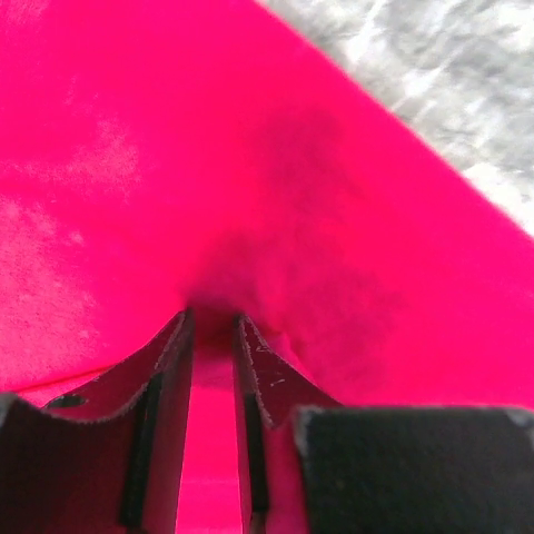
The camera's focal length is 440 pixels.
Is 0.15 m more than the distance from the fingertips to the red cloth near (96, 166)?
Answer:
yes
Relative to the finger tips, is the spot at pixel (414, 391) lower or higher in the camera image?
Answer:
lower
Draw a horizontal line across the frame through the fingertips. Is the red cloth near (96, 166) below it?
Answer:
no
